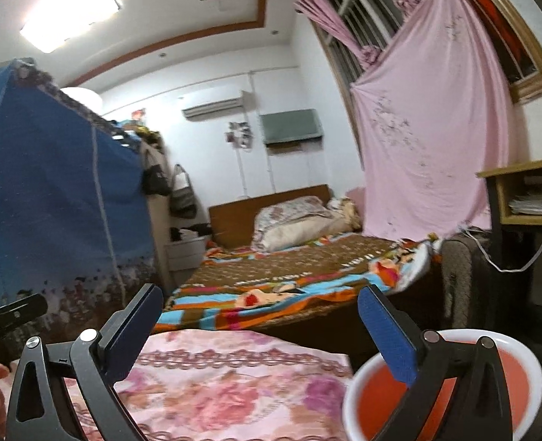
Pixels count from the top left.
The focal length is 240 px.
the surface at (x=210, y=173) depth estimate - 2705 millimeters.
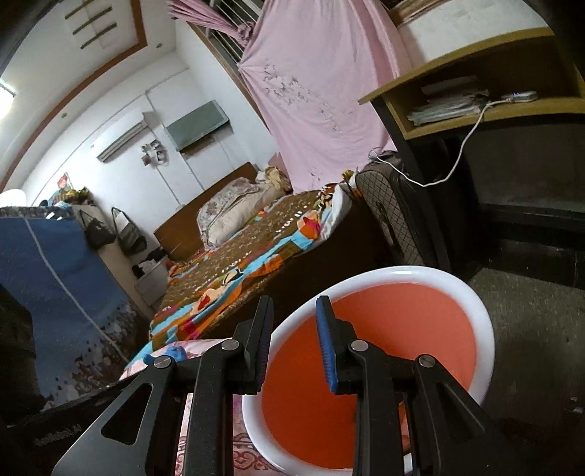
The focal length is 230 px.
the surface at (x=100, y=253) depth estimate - 1571 millimeters.
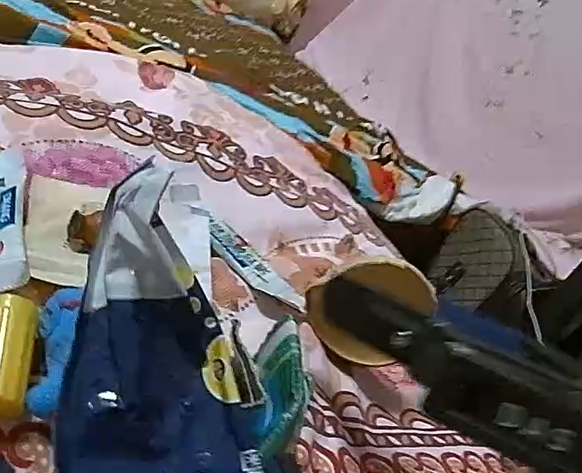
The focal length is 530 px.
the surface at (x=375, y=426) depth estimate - 204 millimeters.
